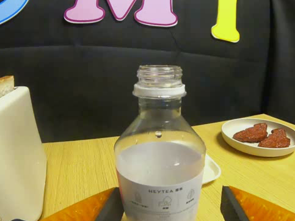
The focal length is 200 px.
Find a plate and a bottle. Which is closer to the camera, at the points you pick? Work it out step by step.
Plate: at (241, 145), depth ~ 38.4 cm
Bottle: at (160, 168), depth ~ 10.7 cm
Comparison: 10.7 < 38.4
Closer: bottle
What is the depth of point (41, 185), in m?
0.211
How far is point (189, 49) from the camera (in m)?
0.637
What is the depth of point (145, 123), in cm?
11.7
